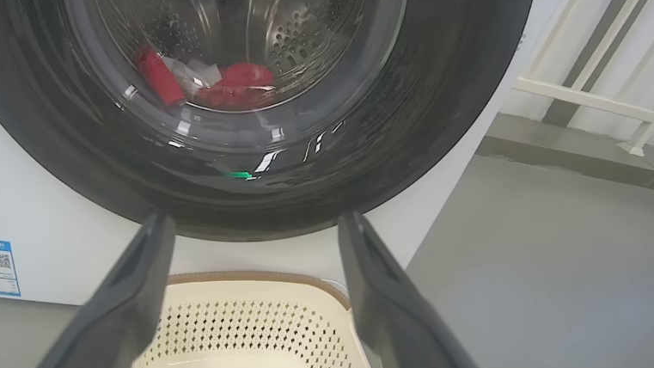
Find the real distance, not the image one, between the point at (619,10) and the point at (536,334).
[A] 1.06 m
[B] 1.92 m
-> A
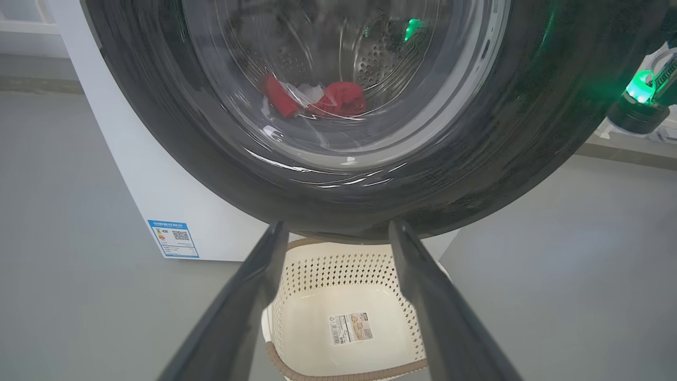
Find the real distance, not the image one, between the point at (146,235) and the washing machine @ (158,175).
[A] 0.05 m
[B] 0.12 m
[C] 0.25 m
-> C
